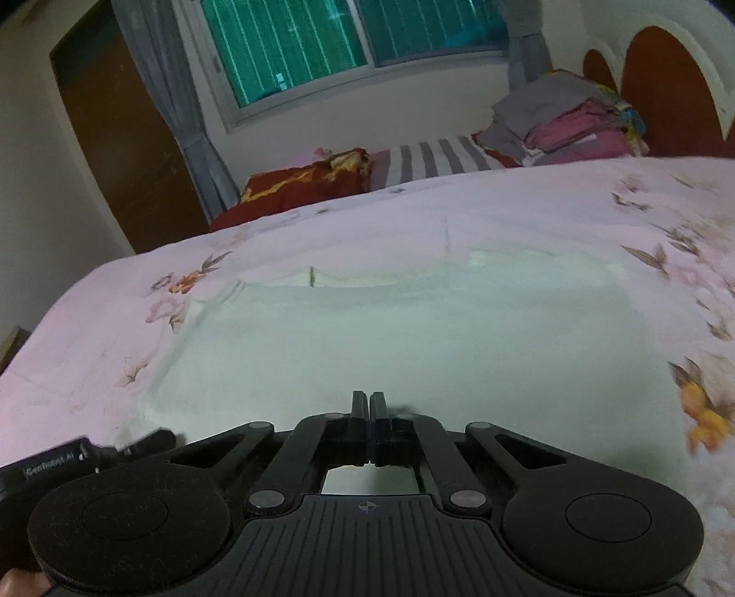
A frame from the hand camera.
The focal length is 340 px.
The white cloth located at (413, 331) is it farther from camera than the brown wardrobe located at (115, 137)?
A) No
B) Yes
A)
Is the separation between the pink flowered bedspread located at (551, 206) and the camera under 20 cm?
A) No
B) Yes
A)
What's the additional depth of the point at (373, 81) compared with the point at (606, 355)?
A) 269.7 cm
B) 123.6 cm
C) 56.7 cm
B)
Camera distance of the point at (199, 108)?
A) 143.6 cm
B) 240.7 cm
A)
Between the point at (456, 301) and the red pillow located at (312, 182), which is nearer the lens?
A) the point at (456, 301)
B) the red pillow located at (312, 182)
A)
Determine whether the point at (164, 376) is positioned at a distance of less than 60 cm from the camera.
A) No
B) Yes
B)
